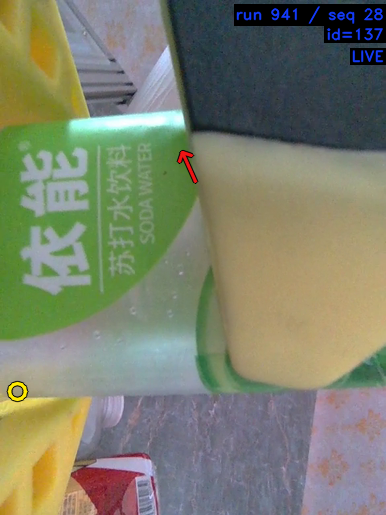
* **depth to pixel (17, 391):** 0.07 m
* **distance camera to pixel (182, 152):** 0.06 m
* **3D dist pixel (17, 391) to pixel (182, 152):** 0.06 m
